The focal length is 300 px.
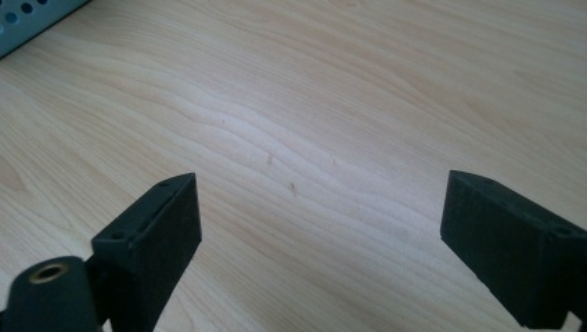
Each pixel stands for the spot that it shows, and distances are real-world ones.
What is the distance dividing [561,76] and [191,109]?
1.003 feet

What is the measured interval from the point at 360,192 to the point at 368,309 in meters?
0.071

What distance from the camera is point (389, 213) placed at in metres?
0.196

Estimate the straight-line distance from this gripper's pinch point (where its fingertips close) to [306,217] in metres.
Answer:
0.086

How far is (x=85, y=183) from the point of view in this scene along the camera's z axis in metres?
0.206

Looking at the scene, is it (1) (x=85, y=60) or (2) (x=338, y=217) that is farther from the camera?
(1) (x=85, y=60)

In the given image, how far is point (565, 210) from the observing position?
0.196 meters

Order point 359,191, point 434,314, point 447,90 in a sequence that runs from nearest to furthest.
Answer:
point 434,314, point 359,191, point 447,90

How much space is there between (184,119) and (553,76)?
0.997 ft

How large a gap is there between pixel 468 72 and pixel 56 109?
1.109 feet

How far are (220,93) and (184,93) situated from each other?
1.15 inches

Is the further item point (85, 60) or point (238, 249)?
point (85, 60)

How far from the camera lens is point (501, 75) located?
251 mm

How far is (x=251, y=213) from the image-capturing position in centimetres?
19.6

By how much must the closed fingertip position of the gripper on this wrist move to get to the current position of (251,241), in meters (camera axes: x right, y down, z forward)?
(-0.035, 0.038, 0.075)

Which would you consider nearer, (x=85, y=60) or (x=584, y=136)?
(x=584, y=136)

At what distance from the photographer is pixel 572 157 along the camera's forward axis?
0.704ft

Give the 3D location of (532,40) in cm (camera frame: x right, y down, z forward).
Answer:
(21.7, -11.4, 27.0)

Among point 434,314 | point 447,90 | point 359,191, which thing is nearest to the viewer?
point 434,314

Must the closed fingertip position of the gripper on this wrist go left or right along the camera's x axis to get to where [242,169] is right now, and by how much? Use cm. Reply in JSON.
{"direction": "left", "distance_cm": 4.4}

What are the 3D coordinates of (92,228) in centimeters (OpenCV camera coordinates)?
(-12.8, 4.0, 19.0)

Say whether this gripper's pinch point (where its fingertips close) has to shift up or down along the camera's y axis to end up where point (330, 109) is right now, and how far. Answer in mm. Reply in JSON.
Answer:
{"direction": "up", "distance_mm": 53}

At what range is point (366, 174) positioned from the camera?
0.209 m

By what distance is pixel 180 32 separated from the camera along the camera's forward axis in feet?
0.909

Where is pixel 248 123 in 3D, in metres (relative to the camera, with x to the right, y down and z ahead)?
(-0.033, -0.033, 0.229)

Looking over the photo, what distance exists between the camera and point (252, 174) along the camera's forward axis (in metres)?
0.209

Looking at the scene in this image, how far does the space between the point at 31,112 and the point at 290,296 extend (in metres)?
0.243
